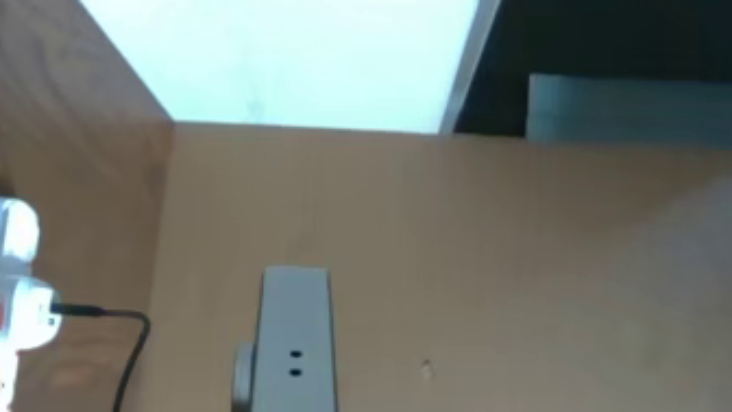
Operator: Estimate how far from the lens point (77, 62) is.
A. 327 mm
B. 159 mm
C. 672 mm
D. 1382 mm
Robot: C
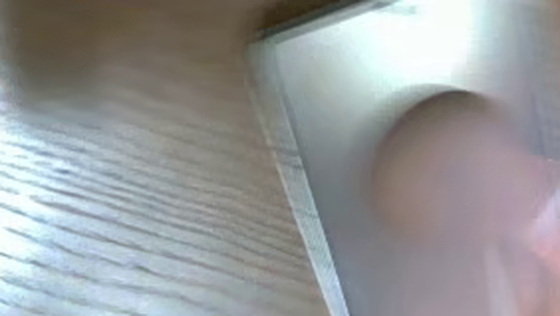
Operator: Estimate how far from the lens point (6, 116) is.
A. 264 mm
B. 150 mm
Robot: B
